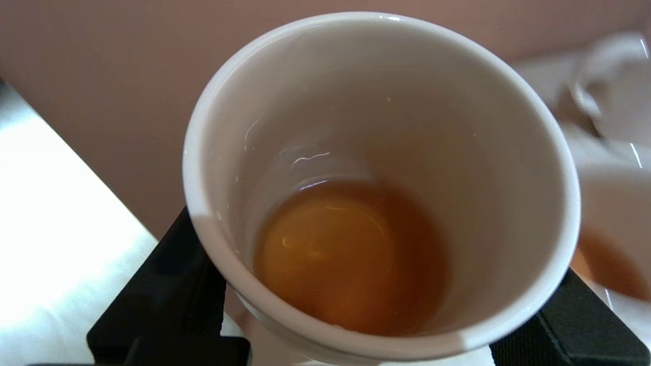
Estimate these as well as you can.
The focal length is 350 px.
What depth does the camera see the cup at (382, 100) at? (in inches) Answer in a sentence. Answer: The estimated depth of the cup at (382, 100) from the camera is 5 inches.
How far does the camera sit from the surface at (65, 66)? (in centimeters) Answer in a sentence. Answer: The range from the camera to the surface at (65, 66) is 32 centimeters.
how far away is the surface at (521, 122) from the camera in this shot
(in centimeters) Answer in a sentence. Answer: The distance between the lens and the surface at (521, 122) is 10 centimeters.
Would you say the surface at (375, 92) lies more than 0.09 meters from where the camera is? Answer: yes
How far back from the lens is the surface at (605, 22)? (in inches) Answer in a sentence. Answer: The estimated depth of the surface at (605, 22) from the camera is 16 inches.
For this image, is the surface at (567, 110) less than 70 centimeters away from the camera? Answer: yes
